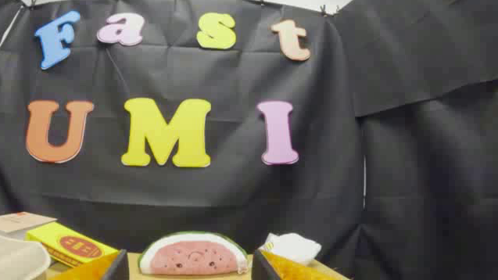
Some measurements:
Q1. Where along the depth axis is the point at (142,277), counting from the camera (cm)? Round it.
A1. 53 cm

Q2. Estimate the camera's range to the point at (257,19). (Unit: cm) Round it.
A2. 119 cm

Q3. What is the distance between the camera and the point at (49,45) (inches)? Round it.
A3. 34 in

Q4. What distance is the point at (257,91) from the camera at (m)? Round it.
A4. 1.10 m

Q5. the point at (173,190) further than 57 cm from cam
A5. yep

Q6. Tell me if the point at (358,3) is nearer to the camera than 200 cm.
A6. yep

